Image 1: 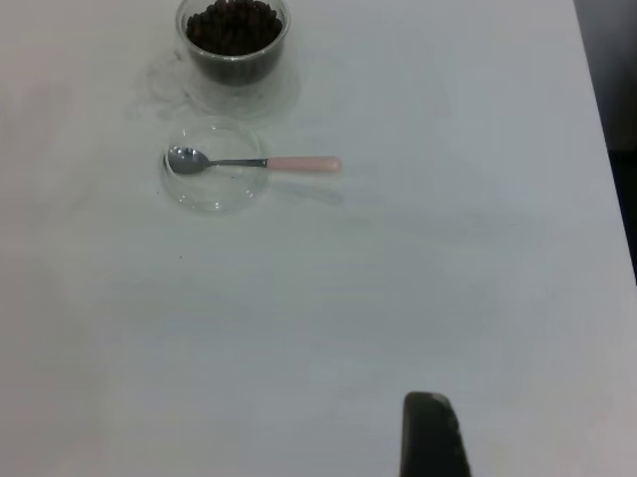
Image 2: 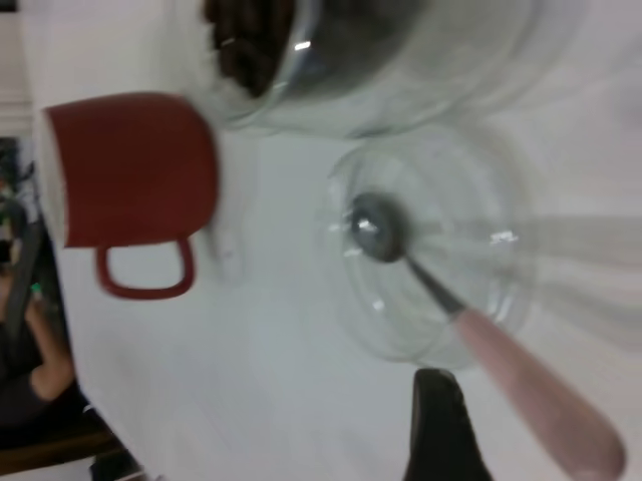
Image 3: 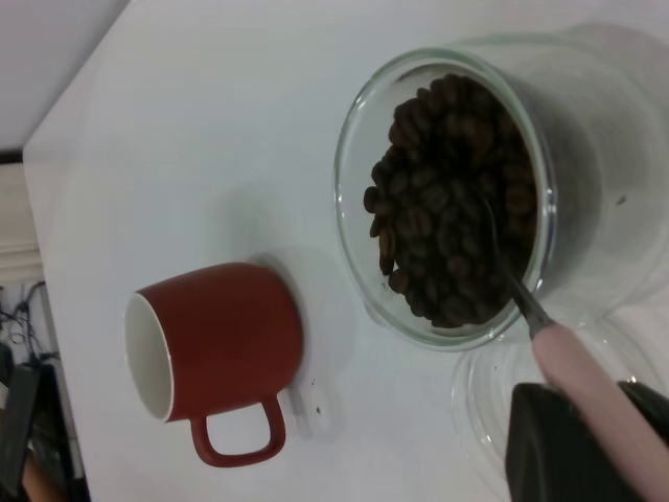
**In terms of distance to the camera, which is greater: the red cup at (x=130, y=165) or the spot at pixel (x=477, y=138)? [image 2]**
The red cup at (x=130, y=165).

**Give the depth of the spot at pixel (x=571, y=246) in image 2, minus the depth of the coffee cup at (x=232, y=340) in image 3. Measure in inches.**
-7.6 inches.

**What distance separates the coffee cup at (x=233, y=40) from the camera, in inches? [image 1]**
21.1 inches.

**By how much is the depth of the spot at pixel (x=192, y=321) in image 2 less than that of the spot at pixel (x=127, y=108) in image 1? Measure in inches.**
5.2 inches.

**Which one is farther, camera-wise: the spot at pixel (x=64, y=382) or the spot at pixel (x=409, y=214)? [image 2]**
The spot at pixel (x=64, y=382).

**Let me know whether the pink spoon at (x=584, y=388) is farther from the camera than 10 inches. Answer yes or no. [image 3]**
No.

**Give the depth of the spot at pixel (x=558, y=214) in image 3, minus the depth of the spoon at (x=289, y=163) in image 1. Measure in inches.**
-15.9 inches.

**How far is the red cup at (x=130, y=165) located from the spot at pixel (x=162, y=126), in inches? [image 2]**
1.2 inches.

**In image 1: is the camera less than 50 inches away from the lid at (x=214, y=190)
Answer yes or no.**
Yes.

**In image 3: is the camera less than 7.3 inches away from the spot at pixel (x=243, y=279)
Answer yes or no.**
No.

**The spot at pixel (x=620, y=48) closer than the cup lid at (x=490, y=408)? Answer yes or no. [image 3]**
Yes.

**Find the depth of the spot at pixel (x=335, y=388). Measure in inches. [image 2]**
11.5 inches.

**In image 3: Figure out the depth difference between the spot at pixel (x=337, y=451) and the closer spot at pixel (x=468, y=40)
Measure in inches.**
5.0 inches.

